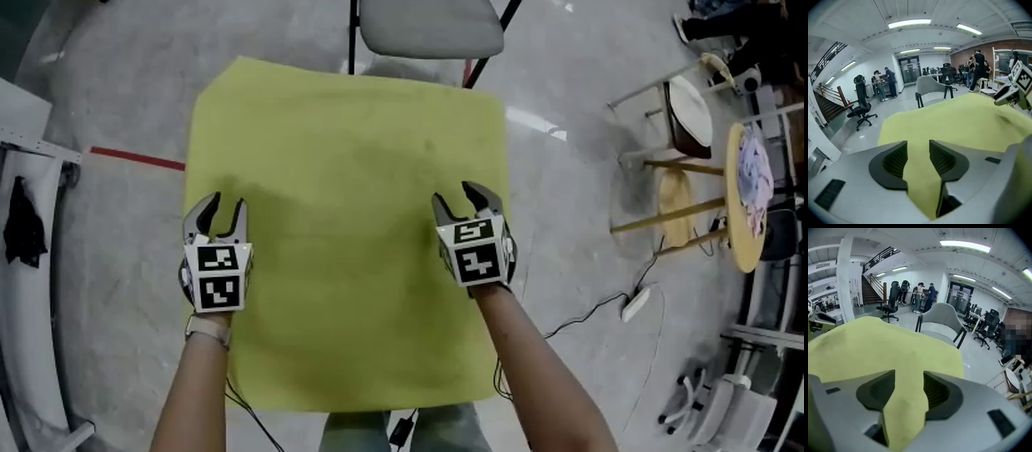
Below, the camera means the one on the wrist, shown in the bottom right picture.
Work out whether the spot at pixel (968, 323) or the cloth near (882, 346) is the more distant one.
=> the spot at pixel (968, 323)
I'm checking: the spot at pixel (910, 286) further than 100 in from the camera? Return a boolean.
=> true
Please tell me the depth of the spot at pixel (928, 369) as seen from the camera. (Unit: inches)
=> approximately 6.8 in
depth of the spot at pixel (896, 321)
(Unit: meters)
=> approximately 1.944 m
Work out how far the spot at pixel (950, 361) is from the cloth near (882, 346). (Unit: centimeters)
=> approximately 23.3 cm
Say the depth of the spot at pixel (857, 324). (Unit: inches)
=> approximately 10.7 in
